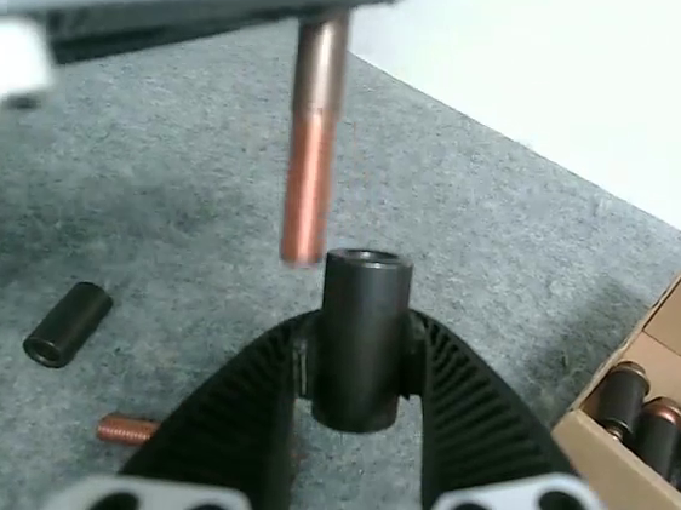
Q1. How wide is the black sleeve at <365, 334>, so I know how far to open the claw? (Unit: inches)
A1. ~0.8 in

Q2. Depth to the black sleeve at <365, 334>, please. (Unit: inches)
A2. ~4.5 in

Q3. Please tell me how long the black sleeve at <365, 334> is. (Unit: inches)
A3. ~1.5 in

